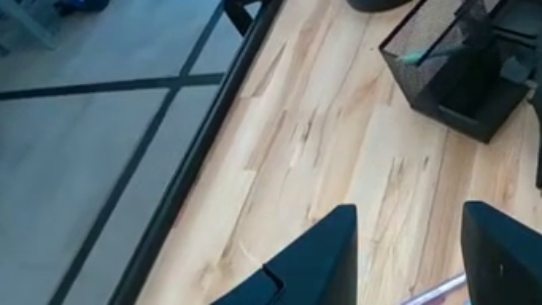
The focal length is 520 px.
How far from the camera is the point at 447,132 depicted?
1.690ft

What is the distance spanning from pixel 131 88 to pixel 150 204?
85.0 centimetres

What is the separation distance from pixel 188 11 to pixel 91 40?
2.455 feet

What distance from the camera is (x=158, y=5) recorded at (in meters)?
3.19

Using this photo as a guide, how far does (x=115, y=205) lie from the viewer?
2.23 meters

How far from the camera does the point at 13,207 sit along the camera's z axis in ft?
8.62

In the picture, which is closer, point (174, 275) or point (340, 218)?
point (340, 218)

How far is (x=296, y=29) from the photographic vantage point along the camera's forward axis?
30.13 inches

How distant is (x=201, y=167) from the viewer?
2.282ft

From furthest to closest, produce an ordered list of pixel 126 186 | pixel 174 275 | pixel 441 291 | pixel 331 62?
pixel 126 186 > pixel 331 62 > pixel 174 275 > pixel 441 291

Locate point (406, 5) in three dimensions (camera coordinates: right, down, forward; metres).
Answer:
(0.180, -0.197, 0.664)

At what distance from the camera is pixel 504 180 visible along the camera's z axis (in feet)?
1.48

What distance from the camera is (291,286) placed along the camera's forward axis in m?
0.07

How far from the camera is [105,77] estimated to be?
9.692 ft

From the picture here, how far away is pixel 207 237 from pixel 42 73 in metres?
3.13

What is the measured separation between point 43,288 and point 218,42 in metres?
1.29

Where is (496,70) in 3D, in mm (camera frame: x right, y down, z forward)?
(237, -86, 508)

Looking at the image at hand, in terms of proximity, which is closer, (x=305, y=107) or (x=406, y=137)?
(x=406, y=137)

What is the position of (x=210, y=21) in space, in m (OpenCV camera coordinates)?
(-0.300, -0.681, 2.750)

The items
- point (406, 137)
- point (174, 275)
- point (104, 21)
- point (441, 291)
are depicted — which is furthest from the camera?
point (104, 21)

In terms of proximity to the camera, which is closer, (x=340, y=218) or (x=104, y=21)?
(x=340, y=218)

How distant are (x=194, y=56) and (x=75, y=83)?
858 millimetres

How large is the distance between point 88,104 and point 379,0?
2.44m
